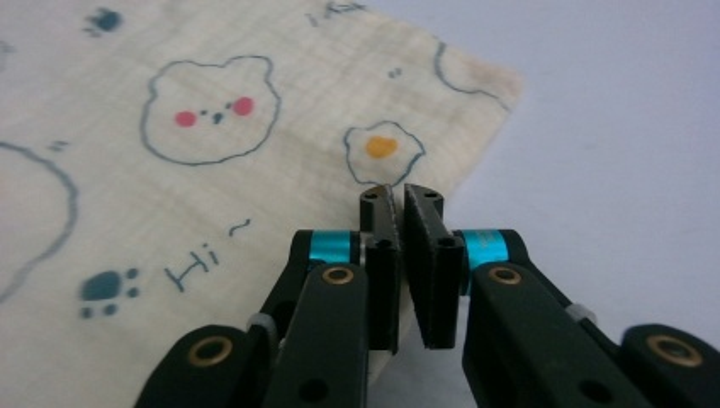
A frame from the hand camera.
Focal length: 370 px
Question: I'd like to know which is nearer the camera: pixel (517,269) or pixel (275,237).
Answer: pixel (517,269)

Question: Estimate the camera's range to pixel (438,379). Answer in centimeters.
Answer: The camera is 9.7 centimetres from pixel (438,379).

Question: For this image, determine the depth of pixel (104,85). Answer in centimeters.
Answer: It's about 13.9 centimetres away.

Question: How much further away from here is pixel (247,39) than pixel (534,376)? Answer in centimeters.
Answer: Just about 10.6 centimetres.

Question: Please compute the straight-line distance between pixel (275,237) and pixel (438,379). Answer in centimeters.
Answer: That's roughly 6.1 centimetres.

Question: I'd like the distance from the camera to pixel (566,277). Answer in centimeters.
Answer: Around 11.2 centimetres.

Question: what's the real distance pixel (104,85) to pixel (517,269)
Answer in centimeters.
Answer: About 15.5 centimetres, straight-line.

